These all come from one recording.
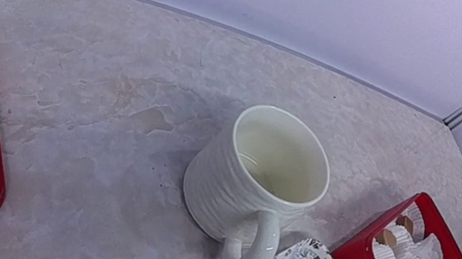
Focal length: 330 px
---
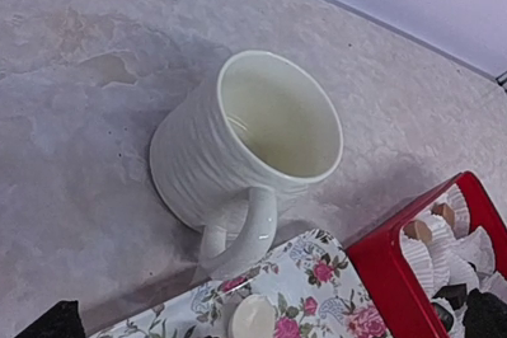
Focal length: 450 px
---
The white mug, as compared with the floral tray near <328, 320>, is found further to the left in the image.
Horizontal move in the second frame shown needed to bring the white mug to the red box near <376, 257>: right.
